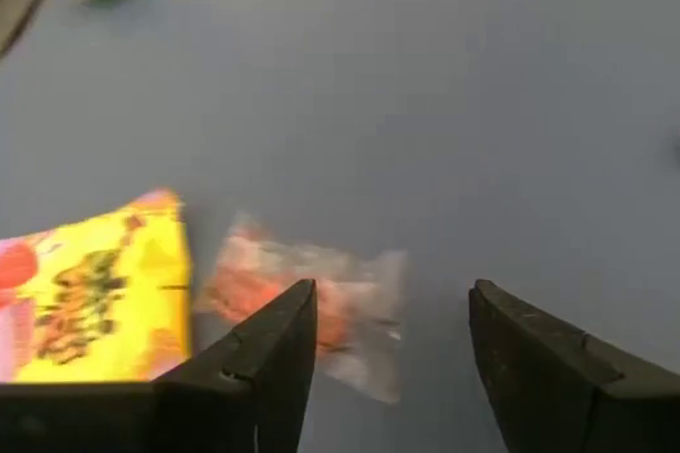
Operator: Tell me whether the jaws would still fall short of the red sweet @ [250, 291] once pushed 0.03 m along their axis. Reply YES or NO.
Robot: NO
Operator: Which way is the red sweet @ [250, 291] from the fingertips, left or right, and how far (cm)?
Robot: 4.5 cm to the left
